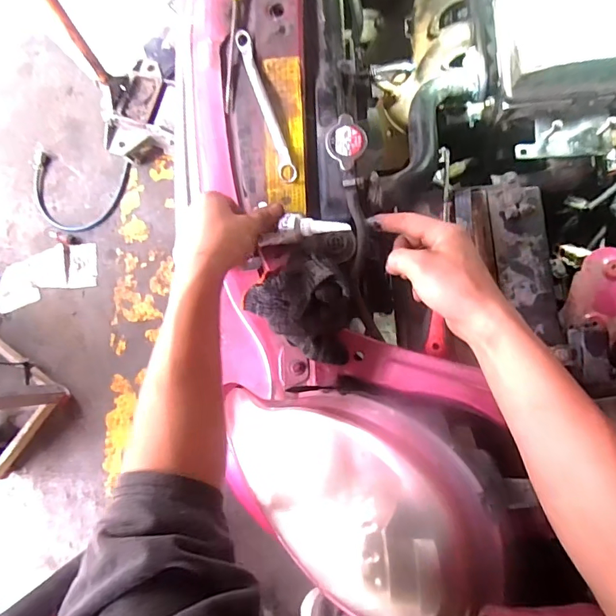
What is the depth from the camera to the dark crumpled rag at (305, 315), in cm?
47.8
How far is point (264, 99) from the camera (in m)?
0.52
